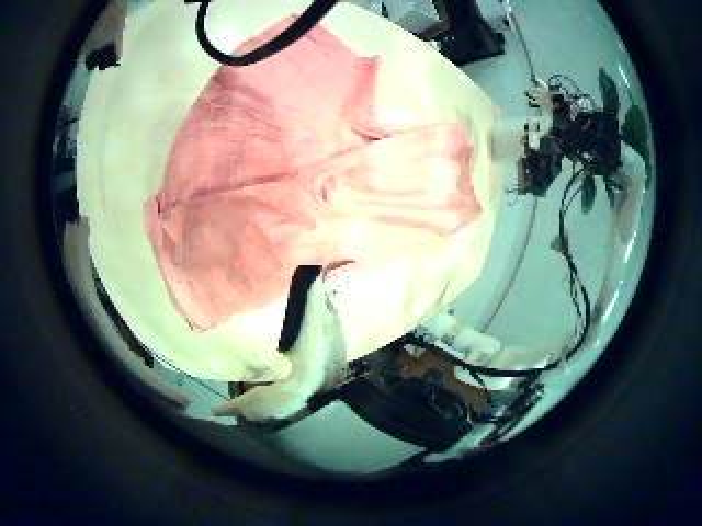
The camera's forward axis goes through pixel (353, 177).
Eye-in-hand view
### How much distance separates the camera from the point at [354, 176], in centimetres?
approximately 19 centimetres

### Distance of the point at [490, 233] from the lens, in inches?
approximately 22 inches

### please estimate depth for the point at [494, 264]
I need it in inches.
approximately 34 inches

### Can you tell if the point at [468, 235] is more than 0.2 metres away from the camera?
yes

